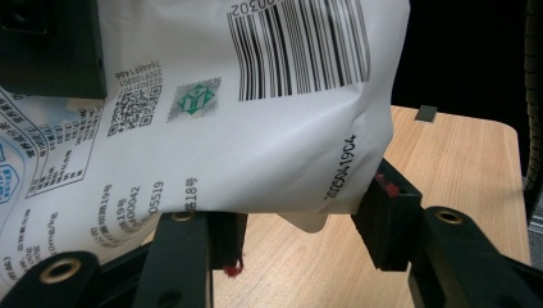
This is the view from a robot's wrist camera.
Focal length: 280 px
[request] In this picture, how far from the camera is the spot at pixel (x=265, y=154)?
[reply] 6.1 centimeters
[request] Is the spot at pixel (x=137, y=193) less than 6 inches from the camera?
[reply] Yes
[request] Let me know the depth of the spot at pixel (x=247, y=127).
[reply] 6.4 centimeters
